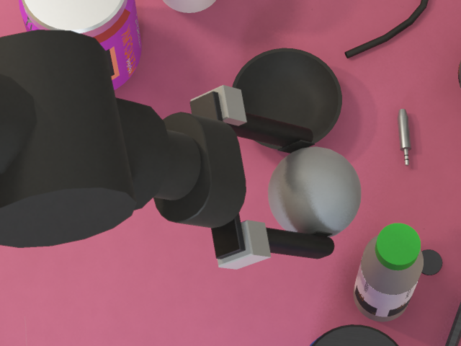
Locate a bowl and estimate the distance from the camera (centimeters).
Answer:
[291, 90], 113.5 centimeters

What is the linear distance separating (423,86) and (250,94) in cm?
14.0

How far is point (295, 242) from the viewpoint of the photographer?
954 millimetres

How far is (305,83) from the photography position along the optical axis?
1135mm

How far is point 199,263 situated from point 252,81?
0.154 meters

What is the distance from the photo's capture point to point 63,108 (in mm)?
770

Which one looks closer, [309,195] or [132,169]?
[132,169]

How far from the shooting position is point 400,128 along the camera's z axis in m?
1.119

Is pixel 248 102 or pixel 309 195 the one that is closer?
pixel 309 195

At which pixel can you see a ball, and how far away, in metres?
[314, 192], 0.976 metres

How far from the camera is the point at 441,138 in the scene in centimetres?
112.4

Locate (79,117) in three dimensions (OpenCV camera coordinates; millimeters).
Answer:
(-82, -31, 772)

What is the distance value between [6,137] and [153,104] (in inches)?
15.32

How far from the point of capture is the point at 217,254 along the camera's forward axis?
913 mm

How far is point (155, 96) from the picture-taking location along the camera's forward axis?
1138 millimetres

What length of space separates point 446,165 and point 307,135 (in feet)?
0.522

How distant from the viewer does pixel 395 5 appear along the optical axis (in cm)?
116.6

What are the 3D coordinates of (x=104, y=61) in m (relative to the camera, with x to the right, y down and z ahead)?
(-0.072, -0.064, 0.815)

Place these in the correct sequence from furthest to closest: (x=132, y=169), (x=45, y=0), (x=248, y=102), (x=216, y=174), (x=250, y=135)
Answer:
(x=248, y=102)
(x=45, y=0)
(x=250, y=135)
(x=216, y=174)
(x=132, y=169)
